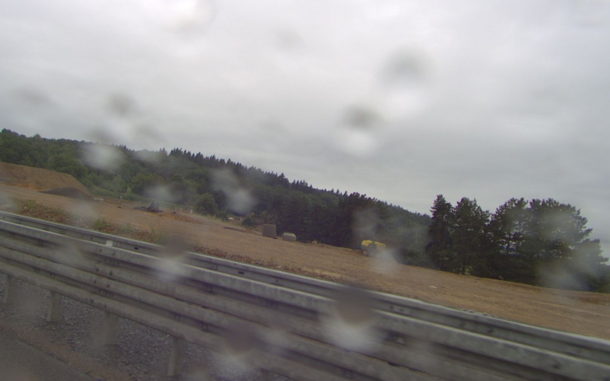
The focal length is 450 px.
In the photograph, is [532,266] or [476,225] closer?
[532,266]

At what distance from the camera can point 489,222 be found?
256ft

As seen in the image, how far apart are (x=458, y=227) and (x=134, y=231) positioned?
74.9 m

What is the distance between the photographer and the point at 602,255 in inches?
2868

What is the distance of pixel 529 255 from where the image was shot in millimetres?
69293

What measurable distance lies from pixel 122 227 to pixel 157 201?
26423mm

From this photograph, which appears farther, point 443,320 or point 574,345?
point 443,320

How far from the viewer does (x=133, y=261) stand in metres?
4.18

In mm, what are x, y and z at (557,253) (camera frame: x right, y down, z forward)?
(35972, 8769, 68090)

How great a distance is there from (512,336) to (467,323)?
2.54 ft

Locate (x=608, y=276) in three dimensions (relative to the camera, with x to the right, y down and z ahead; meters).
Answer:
(45.13, 12.57, 71.31)

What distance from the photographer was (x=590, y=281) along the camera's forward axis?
64752 mm

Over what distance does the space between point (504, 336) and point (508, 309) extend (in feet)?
11.6

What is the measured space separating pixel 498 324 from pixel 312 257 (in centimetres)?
849

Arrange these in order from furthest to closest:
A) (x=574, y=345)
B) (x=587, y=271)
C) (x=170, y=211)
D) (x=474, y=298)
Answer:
(x=587, y=271), (x=170, y=211), (x=474, y=298), (x=574, y=345)

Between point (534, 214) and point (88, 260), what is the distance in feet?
269

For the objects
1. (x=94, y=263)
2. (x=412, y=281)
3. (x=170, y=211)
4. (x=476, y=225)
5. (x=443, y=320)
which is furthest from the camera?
(x=476, y=225)

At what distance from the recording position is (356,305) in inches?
383

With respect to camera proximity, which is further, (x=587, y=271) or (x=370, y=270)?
(x=587, y=271)

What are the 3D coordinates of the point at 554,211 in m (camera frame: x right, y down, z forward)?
(36.86, 3.13, 70.75)

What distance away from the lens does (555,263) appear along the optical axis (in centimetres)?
6578

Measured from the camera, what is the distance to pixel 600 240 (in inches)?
2638

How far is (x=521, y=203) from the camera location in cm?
7759
